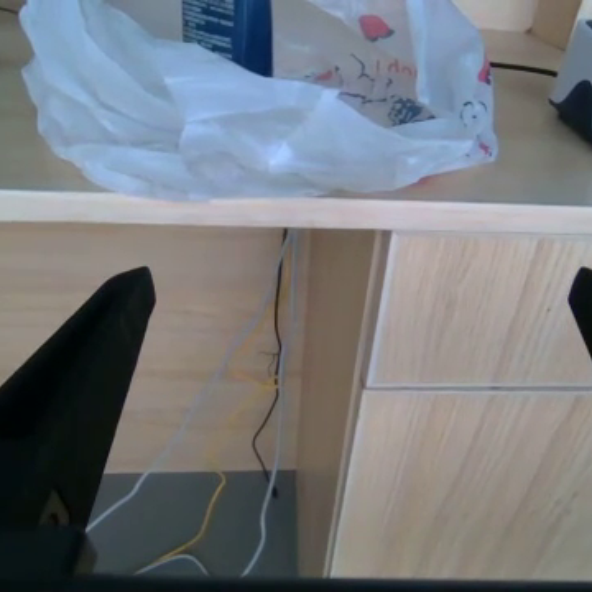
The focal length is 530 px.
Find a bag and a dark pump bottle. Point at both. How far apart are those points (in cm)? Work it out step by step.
Bag: at (120, 120), depth: about 28.3 cm
Dark pump bottle: at (226, 23), depth: about 30.2 cm
Gap in the image plane: about 8.2 cm
Depth gap = 30.2 - 28.3 = 1.9 cm
Distance = sqrt(gap in the image plane^2 + depth gap^2) = sqrt(8.2^2 + 1.9^2) = 8.4 cm
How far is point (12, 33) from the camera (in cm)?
51.5
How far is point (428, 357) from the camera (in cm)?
36.0
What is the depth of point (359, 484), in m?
0.45
